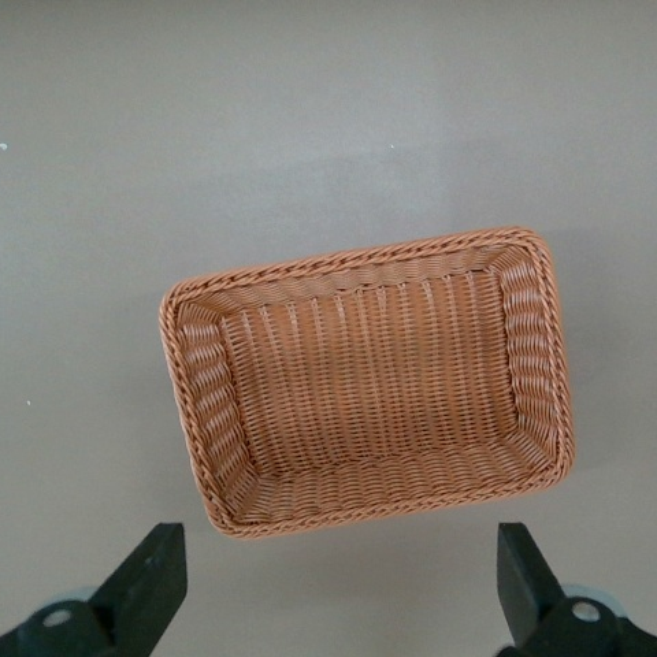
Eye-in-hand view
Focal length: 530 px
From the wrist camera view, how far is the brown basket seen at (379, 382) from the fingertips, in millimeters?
331 millimetres
